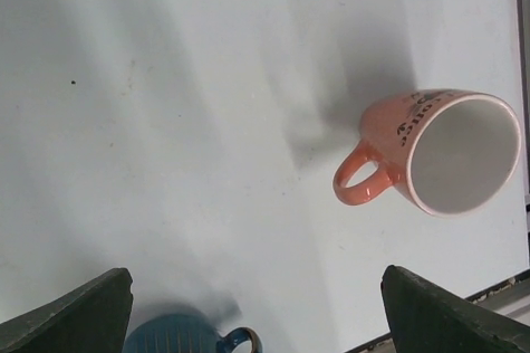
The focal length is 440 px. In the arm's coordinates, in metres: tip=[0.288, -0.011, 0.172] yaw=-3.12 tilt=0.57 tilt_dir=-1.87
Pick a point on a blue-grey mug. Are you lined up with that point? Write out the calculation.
Blue-grey mug: at (169, 350)
Where the gripper would land: (213, 173)
Offset right in the image ≈ -0.037 m
Offset up in the image ≈ -0.104 m
Image right, in the arm's axes = (cos(yaw), sin(yaw)) = (cos(-3.12), sin(-3.12)) = (-1.000, -0.022)
Image up, in the arm's axes = (-sin(yaw), cos(yaw)) = (0.022, -1.000)
Move = offset right × image right + offset up × image up = -0.037 × (-1.000, -0.022) + (-0.104) × (0.022, -1.000) = (0.035, 0.105) m
New position = tip + move = (0.288, -0.011) + (0.035, 0.105) = (0.323, 0.094) m
Length of the move = √(0.035² + 0.105²) = 0.111 m
Lined up (within 0.02 m)? 0.111 ≥ 0.02, so no
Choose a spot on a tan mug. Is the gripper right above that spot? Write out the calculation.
Tan mug: at (446, 145)
Where the gripper would land: (213, 173)
Offset right in the image ≈ 0.145 m
Offset up in the image ≈ 0.020 m
Image right, in the arm's axes = (cos(yaw), sin(yaw)) = (cos(-3.12), sin(-3.12)) = (-1.000, -0.022)
Image up, in the arm's axes = (-sin(yaw), cos(yaw)) = (0.022, -1.000)
Move = offset right × image right + offset up × image up = 0.145 × (-1.000, -0.022) + 0.020 × (0.022, -1.000) = (-0.145, -0.023) m
New position = tip + move = (0.288, -0.011) + (-0.145, -0.023) = (0.143, -0.034) m
Length of the move = √((-0.145)² + (-0.023)²) = 0.147 m
Lined up (within 0.02 m)? 0.147 ≥ 0.02, so no
